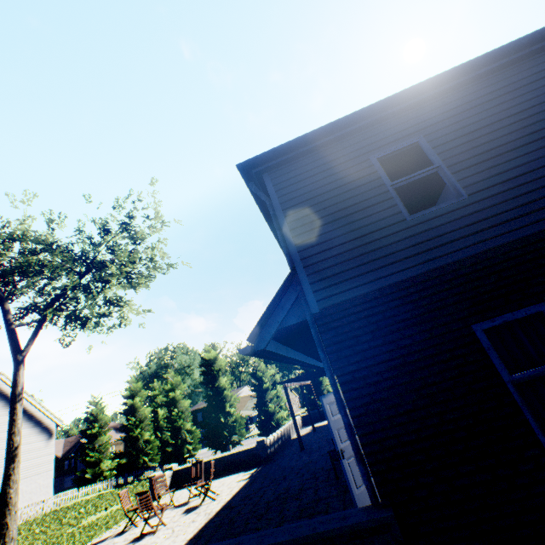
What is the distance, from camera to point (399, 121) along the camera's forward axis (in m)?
5.49

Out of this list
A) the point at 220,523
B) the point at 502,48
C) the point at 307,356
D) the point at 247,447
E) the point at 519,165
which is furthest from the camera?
the point at 247,447

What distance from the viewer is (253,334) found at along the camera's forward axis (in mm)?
4766

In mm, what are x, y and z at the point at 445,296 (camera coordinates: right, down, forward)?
(2651, 371, 4168)

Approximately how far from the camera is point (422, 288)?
14.1 feet

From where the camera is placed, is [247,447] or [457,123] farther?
[247,447]

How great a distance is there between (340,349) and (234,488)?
9225mm

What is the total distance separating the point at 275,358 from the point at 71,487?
74906 mm

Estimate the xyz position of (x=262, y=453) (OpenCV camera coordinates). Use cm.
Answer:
(-46, 857, 1291)

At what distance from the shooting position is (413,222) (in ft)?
15.4

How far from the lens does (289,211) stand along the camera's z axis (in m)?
5.43

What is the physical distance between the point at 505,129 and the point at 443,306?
138 inches

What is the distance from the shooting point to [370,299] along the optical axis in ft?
14.6

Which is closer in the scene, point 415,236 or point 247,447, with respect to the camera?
point 415,236

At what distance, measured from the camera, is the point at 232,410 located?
29.4m

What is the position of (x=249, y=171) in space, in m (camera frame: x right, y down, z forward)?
(-0.48, -2.14, 5.77)

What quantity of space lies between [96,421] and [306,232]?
40836 mm

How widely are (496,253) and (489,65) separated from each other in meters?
3.76

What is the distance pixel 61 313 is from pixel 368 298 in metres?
18.9

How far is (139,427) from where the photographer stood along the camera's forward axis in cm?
3127

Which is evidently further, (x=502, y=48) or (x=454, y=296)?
(x=502, y=48)

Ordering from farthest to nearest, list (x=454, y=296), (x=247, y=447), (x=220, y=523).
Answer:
(x=247, y=447), (x=220, y=523), (x=454, y=296)

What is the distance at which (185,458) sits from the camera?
97.3 feet
